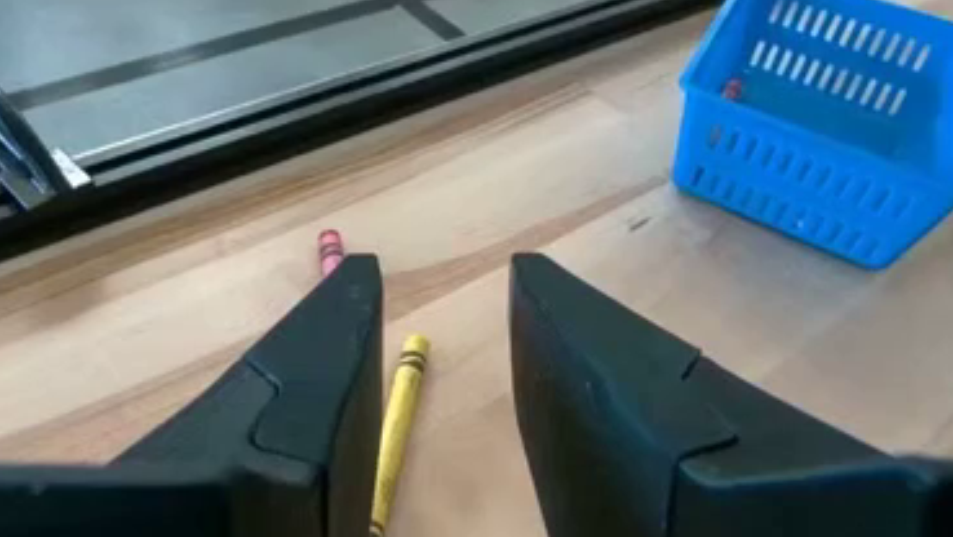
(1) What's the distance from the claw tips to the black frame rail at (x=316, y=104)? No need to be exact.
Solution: Approximately 27 cm.
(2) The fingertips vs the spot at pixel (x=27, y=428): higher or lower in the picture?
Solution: Higher.
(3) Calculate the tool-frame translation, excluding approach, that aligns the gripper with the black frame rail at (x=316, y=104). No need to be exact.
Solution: Left by 4 cm, down by 5 cm.
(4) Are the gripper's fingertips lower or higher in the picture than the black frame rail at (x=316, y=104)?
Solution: Lower.
